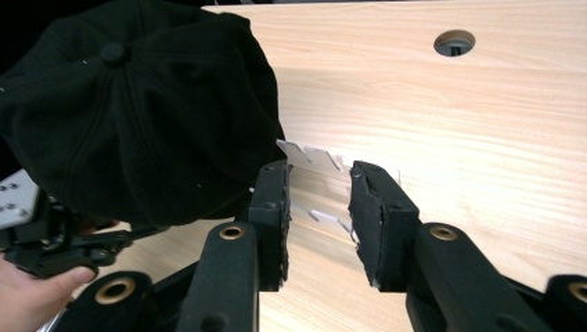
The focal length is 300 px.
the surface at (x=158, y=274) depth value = 40cm
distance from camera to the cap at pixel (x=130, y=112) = 21cm
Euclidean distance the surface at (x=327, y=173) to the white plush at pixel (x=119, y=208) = Not found
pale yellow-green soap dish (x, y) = Can't see any pale yellow-green soap dish
